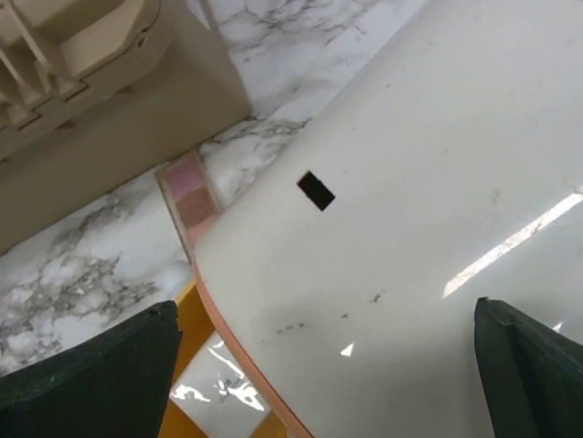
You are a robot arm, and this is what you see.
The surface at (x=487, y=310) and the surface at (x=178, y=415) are 23.4 centimeters apart.
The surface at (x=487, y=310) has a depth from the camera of 13.4 centimeters.
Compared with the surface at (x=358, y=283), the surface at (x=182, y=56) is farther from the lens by 21.1 centimeters.
